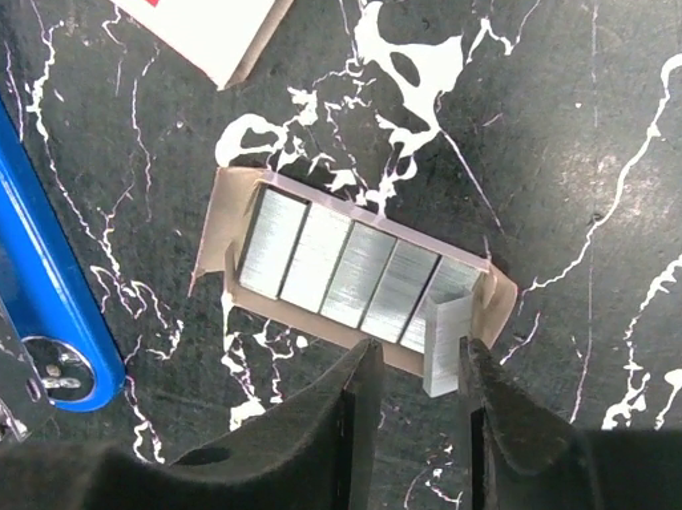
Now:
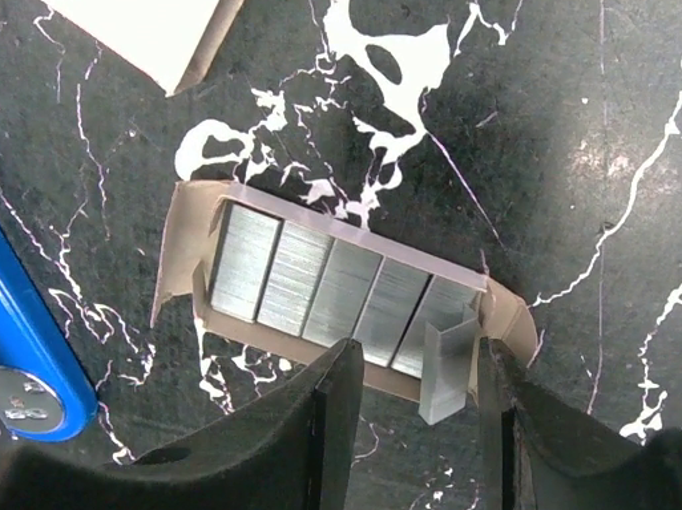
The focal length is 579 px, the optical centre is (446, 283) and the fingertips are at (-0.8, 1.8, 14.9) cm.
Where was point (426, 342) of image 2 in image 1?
[430, 317]
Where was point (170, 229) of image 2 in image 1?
[211, 209]
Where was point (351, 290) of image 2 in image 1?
[367, 270]
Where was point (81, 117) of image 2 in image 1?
[135, 109]
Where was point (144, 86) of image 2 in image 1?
[194, 83]
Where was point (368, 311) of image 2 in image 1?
[382, 290]
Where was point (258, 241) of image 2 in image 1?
[286, 223]
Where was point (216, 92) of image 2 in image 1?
[256, 90]
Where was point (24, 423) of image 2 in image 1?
[58, 392]
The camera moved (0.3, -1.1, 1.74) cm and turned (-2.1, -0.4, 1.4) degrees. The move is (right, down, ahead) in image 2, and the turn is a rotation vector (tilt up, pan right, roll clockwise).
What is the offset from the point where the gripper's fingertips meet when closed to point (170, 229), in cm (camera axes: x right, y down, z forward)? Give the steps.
In image 1: (211, 209)
Lens distortion: small
Without the rotation = (211, 209) rotated by (2.1, 0.4, -1.4) degrees = (212, 193)
Parallax in x = 212 - 170 = 42 px
Pixels from centre = 212 - 446 = -234 px
Depth = (focal length * move right - pixels from centre * move ahead) / parallax = (579 * 0.3 - (-234) * 1.74) / 42 = (173.7 - (-407.16)) / 42 = 580.86 / 42 = 13.8 cm
Right of the camera = (x - centre x) * depth / focal length = (170 - 446) * 13.8 / 579 = -6.6 cm
Down from the camera = (y - centre y) * depth / focal length = (229 - 283) * 13.8 / 579 = -1.3 cm
Offset = (right, down, depth) - fingertips = (-6.6, -1.3, 13.8) - (-0.8, 1.8, 14.9) = (-5.8, -3.1, -1.1) cm
If I closed now, would that point be between the fingertips? no
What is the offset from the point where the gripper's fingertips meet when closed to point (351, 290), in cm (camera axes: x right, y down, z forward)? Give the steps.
In image 1: (367, 270)
Lens distortion: small
Without the rotation = (367, 270) rotated by (2.1, 0.4, -1.4) degrees = (370, 251)
Parallax in y = 251 - 290 = -39 px
Pixels from centre = 251 - 283 = -32 px
Depth = (focal length * move down - pixels from centre * move ahead) / parallax = (579 * (-1.1) - (-32) * 1.74) / (-39) = (-636.9 - (-55.68)) / (-39) = -581.22 / (-39) = 14.9 cm
Right of the camera = (x - centre x) * depth / focal length = (351 - 446) * 14.9 / 579 = -2.4 cm
Down from the camera = (y - centre y) * depth / focal length = (290 - 283) * 14.9 / 579 = 0.2 cm
Offset = (right, down, depth) - fingertips = (-2.4, 0.2, 14.9) - (-0.8, 1.8, 14.9) = (-1.6, -1.6, 0.0) cm
If I closed now, would that point be between the fingertips? maybe
